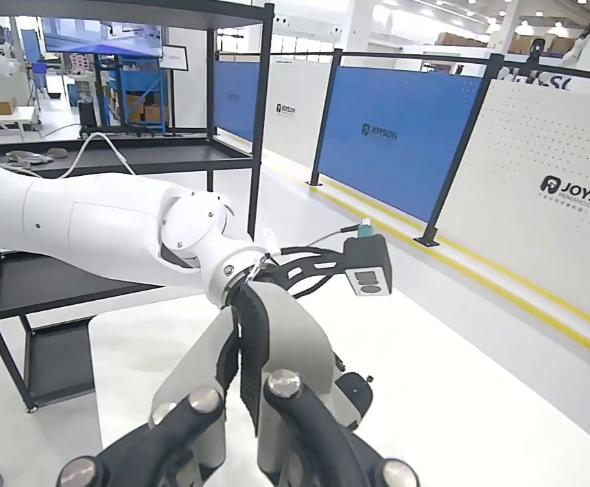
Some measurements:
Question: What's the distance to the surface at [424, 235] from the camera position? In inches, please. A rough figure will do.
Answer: 85 inches

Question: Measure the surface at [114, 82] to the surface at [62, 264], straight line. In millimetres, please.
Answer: 2526 millimetres

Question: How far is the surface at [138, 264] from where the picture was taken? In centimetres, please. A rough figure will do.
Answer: 31 centimetres

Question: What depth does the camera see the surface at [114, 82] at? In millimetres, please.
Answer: 2763 millimetres

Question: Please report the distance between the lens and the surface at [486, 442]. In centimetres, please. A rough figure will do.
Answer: 41 centimetres

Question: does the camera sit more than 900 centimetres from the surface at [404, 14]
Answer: No

